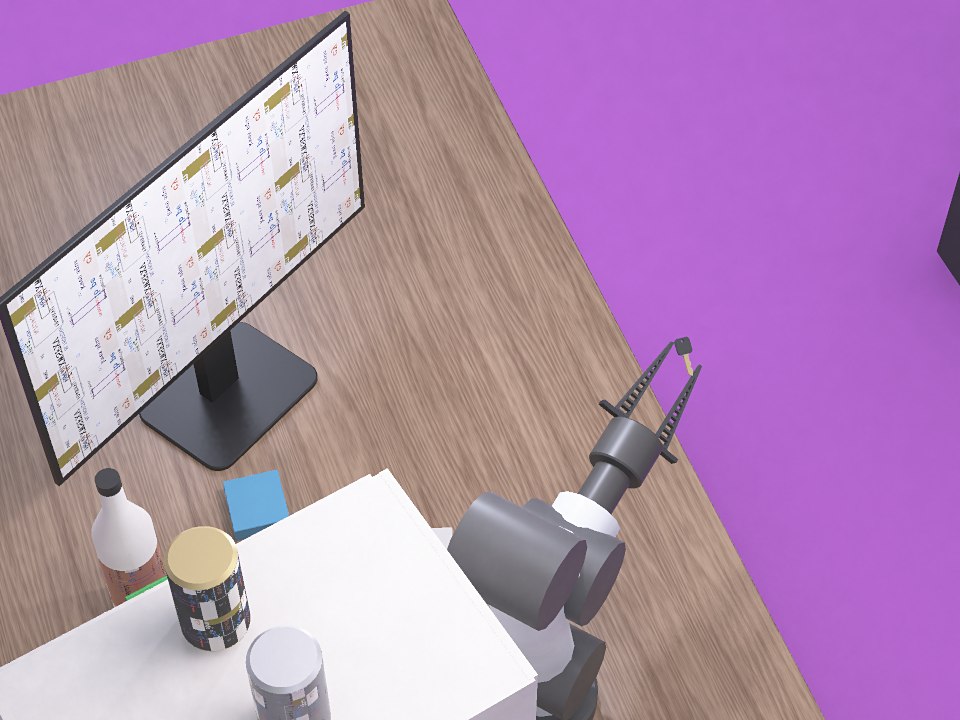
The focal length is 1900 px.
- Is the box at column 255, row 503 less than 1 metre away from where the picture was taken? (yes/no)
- No
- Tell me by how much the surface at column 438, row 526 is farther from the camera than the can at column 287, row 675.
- Seen from the camera, the surface at column 438, row 526 lies further off than the can at column 287, row 675 by about 0.95 metres.
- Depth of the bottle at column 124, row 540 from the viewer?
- The camera sees the bottle at column 124, row 540 at a depth of 2.32 metres.
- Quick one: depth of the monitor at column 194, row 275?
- The range from the camera to the monitor at column 194, row 275 is 2.45 metres.
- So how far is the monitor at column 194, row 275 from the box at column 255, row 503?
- The straight-line distance between the monitor at column 194, row 275 and the box at column 255, row 503 is 0.33 metres.
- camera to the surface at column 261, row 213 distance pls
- The surface at column 261, row 213 sits 2.51 metres from the camera.
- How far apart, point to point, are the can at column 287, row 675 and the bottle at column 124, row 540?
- The can at column 287, row 675 and the bottle at column 124, row 540 sit about 0.75 metres from each other.
